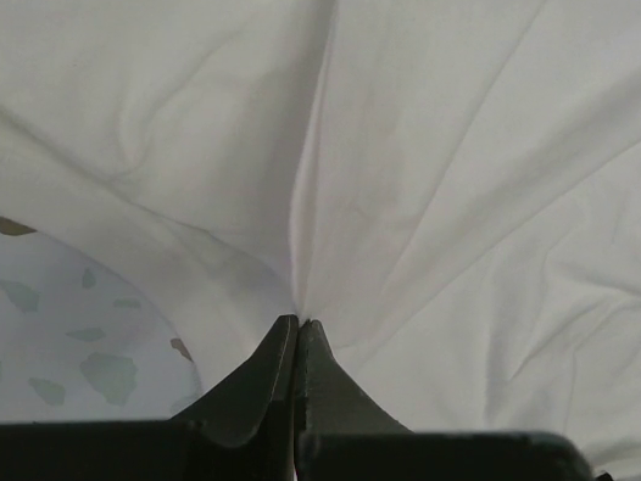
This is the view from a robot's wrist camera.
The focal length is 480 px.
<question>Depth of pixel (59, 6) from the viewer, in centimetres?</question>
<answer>16 cm</answer>
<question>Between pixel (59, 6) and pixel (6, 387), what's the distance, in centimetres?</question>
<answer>15 cm</answer>
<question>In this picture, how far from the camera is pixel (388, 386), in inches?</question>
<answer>10 in</answer>
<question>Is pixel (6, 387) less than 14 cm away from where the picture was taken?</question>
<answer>no</answer>
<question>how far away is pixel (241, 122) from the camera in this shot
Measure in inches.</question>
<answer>7 in</answer>
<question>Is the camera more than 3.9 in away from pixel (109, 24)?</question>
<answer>yes</answer>
